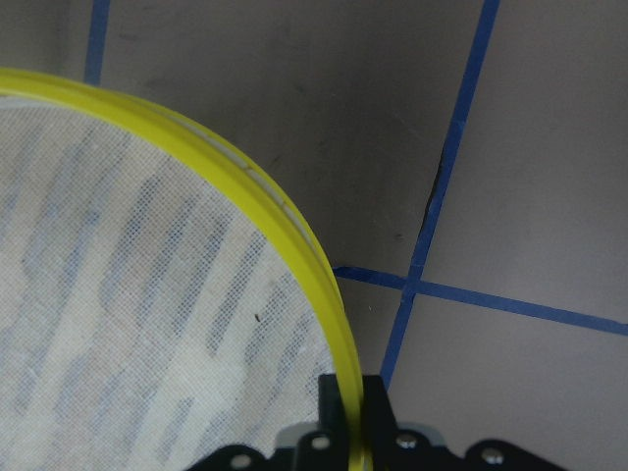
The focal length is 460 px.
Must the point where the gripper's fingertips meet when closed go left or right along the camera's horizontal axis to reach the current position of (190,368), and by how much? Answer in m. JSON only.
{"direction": "left", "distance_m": 0.058}

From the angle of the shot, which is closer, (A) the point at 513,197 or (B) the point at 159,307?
(B) the point at 159,307

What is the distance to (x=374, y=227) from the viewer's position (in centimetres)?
31.2

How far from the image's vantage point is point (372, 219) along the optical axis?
31.1 cm

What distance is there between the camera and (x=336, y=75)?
0.947 ft

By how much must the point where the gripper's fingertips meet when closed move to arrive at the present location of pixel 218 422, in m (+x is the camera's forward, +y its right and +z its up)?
(0.008, -0.048, -0.011)

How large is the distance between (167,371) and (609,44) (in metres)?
0.322

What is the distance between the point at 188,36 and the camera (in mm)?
281

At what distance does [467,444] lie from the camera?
1.165 ft

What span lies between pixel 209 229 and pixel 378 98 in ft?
0.590

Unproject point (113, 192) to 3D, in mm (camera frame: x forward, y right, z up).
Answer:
(151, -67, 15)

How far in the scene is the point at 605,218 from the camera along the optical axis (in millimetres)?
315

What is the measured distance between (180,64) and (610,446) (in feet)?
1.398

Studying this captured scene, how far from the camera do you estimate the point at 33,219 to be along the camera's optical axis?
0.153 metres

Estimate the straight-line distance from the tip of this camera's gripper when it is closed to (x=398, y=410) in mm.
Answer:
207

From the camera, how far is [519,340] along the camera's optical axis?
335 millimetres

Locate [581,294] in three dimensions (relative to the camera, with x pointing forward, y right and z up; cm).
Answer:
(32.8, 19.2, -4.2)

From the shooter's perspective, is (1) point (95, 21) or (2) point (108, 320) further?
(1) point (95, 21)

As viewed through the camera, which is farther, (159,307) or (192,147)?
(159,307)

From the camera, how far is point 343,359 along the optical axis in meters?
0.133

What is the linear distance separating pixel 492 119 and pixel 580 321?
16.3 cm

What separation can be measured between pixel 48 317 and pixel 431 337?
252 mm

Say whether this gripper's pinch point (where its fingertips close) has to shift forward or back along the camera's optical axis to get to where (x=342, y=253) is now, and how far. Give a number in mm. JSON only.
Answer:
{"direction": "forward", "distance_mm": 155}

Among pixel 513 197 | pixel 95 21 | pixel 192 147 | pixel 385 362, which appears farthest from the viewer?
pixel 385 362

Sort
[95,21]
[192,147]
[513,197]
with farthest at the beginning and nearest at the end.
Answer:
[513,197] → [95,21] → [192,147]

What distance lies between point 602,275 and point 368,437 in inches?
10.94

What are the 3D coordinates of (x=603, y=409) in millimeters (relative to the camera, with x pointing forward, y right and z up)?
(350, 223, -133)
